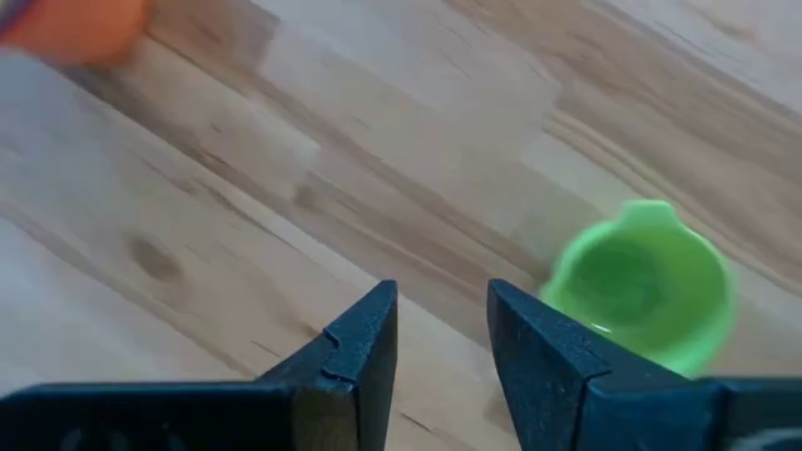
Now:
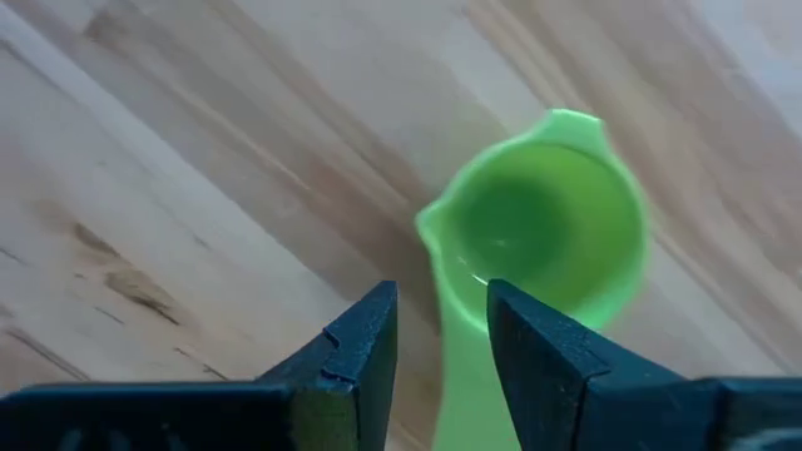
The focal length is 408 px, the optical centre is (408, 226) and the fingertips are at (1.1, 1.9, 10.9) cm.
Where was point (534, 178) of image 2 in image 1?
[630, 249]
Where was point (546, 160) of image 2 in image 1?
[637, 237]
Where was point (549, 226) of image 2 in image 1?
[650, 280]
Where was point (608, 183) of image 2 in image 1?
[692, 249]
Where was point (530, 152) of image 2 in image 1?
[621, 232]
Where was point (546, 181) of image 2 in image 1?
[640, 248]
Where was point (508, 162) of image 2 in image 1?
[604, 240]
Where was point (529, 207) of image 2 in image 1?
[630, 268]
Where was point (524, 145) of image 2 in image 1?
[614, 228]
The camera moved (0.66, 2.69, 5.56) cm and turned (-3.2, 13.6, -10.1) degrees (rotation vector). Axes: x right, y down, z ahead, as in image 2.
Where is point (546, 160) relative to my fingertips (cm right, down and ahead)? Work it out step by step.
In image 1: (637, 237)
Lens distortion: small
Corrected for the turn = (637, 237) rotated by (3.2, -13.6, 10.1) degrees = (520, 242)
Disparity in y = 242 - 160 = 82 px
Pixels from centre = 242 - 226 = 16 px
Depth = (focal length * move down - pixels from centre * move ahead) / disparity = (408 * 2.69 - 16 * 5.56) / 82 = (1097.52 - 88.96) / 82 = 1008.56 / 82 = 12.3 cm
Right of the camera = (x - centre x) * depth / focal length = (546 - 408) * 12.3 / 408 = 4.2 cm
Down from the camera = (y - centre y) * depth / focal length = (160 - 226) * 12.3 / 408 = -2.0 cm
Offset = (right, down, depth) - fingertips = (4.2, -2.0, 12.3) - (1.1, 1.9, 10.9) = (3.1, -3.9, 1.4) cm
Is that point where the fingertips would close? no
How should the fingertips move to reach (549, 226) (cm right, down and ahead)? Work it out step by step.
In image 1: (650, 280)
Lens distortion: small
Corrected for the turn = (650, 280) rotated by (3.2, -13.6, 10.1) degrees = (523, 282)
Disparity in y = 282 - 226 = 56 px
Pixels from centre = 282 - 226 = 56 px
Depth = (focal length * move down - pixels from centre * move ahead) / disparity = (408 * 2.69 - 56 * 5.56) / 56 = (1097.52 - 311.36) / 56 = 786.16 / 56 = 14.0 cm
Right of the camera = (x - centre x) * depth / focal length = (549 - 408) * 14.0 / 408 = 4.8 cm
Down from the camera = (y - centre y) * depth / focal length = (226 - 226) * 14.0 / 408 = 0.0 cm
Offset = (right, down, depth) - fingertips = (4.8, 0.0, 14.0) - (1.1, 1.9, 10.9) = (3.7, -1.9, 3.1) cm
Is that point where the fingertips would close? no
